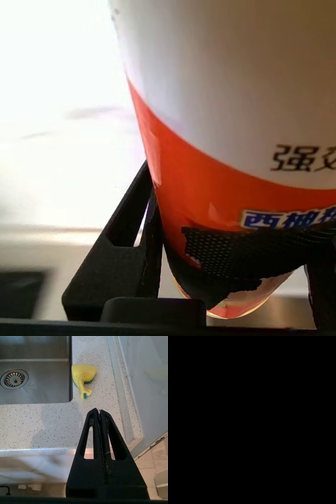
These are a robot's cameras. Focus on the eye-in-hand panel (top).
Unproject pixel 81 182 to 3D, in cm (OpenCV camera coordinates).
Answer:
(-13.4, 2.3, 49.4)

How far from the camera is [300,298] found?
0.514m

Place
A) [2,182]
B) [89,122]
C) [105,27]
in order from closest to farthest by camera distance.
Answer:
[105,27]
[89,122]
[2,182]

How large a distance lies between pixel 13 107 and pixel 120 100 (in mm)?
134

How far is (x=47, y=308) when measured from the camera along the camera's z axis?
557mm

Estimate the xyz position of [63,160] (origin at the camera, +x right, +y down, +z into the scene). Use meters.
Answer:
(-0.150, -0.010, 0.459)

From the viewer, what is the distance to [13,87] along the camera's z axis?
0.369m

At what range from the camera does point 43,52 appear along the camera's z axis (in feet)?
1.090

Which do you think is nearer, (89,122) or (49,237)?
(89,122)

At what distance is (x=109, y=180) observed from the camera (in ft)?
1.588

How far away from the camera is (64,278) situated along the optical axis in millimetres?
592

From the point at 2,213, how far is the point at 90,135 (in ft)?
0.957

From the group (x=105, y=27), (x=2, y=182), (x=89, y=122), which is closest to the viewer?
(x=105, y=27)

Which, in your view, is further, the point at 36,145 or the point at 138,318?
the point at 36,145

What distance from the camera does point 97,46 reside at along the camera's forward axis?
1.048 feet

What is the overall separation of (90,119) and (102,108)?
2.5 centimetres

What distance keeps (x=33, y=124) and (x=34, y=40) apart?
0.393ft

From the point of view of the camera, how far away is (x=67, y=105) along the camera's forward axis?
0.380m

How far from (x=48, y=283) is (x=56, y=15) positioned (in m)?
0.477

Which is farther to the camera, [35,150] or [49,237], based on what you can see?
[49,237]

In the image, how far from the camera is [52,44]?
0.324 metres

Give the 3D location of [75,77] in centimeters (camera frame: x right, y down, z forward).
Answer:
(-10.1, -10.0, 35.0)

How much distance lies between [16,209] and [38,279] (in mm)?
142
